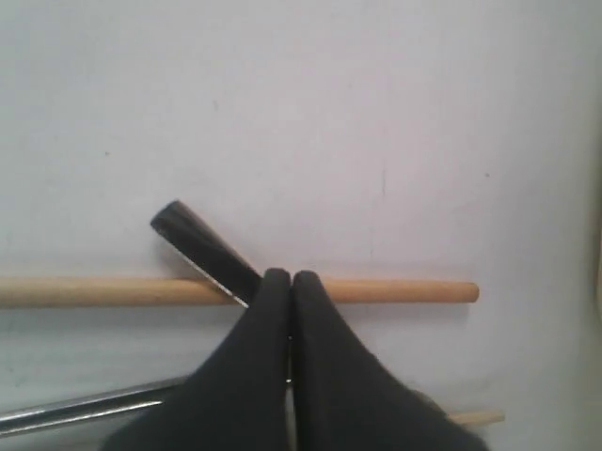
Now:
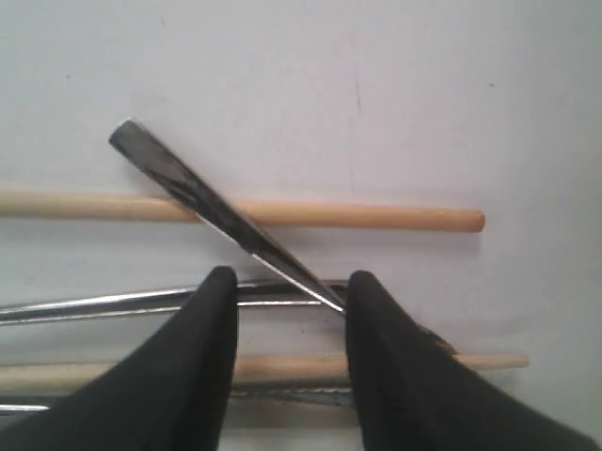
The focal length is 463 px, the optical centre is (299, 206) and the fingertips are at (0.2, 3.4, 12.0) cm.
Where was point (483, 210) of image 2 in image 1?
[478, 283]
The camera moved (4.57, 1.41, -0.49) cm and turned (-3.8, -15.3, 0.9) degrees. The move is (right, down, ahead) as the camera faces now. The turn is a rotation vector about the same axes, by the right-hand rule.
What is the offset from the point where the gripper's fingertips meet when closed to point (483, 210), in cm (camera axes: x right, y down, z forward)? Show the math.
Same point in image 1: (478, 283)
Lens distortion: small
Without the rotation = (478, 283) rotated by (3.8, 15.3, -0.9) degrees = (639, 257)
Disparity in x = 639 - 483 = 156 px
Pixels from centre = 639 - 299 = 340 px
Depth = (focal length * move right - pixels from centre * move ahead) / disparity = (463 * 4.57 - 340 * (-0.49)) / 156 = (2115.91 - (-166.6)) / 156 = 2282.51 / 156 = 14.6 cm
Right of the camera = (x - centre x) * depth / focal length = (483 - 299) * 14.6 / 463 = 5.8 cm
Down from the camera = (y - centre y) * depth / focal length = (210 - 206) * 14.6 / 463 = 0.1 cm
From the fingertips = (right, down, depth) - fingertips = (5.8, 0.1, 14.6) - (0.2, 3.4, 12.0) = (5.6, -3.3, 2.6) cm
Is that point where the fingertips would close? no
